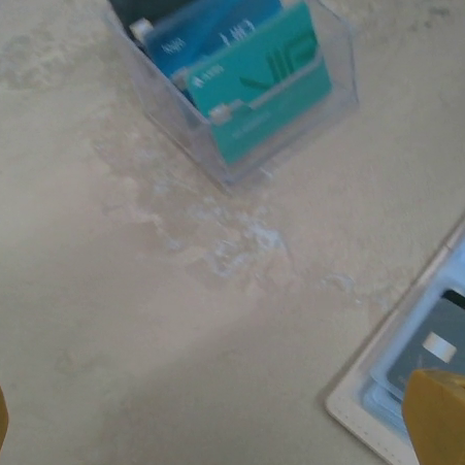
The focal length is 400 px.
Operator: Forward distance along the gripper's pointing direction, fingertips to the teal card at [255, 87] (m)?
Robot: The fingertips would come level with the teal card at [255, 87] after a forward move of 0.175 m.
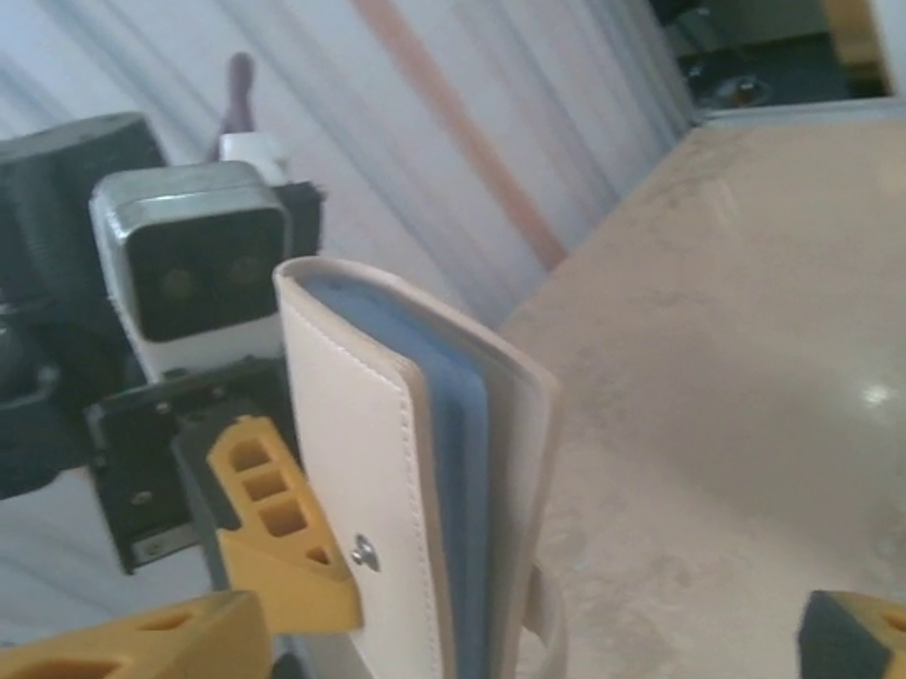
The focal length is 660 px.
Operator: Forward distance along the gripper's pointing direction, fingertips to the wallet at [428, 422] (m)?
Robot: The fingertips would come level with the wallet at [428, 422] after a forward move of 0.027 m.
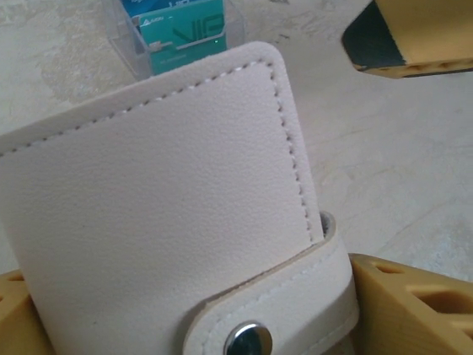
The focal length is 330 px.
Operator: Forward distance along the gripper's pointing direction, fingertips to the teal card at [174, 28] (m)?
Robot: The fingertips would come level with the teal card at [174, 28] after a forward move of 0.238 m.
